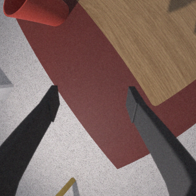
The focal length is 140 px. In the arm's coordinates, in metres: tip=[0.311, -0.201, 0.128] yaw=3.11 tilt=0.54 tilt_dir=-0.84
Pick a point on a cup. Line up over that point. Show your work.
Cup: at (37, 2)
Spot straight below the gripper: (118, 85)
Gap right in the image ≈ -0.098 m
Gap up in the image ≈ 0.126 m
Image right, in the arm's axes = (cos(yaw), sin(yaw)) = (cos(3.11), sin(3.11)) = (-1.000, 0.032)
Image up, in the arm's axes = (-sin(yaw), cos(yaw)) = (-0.032, -1.000)
Move = gap right * image right + gap up * image up = -0.098 * (-1.000, 0.032) + 0.126 * (-0.032, -1.000) = (0.094, -0.129) m
Goal = tip + move = (0.311, -0.201) + (0.094, -0.129) = (0.405, -0.330) m
Length of the move = sqrt(0.094^2 + (-0.129)^2) = 0.160 m
Lined up before the move (within 0.02 m)? 0.160 >= 0.02, so no
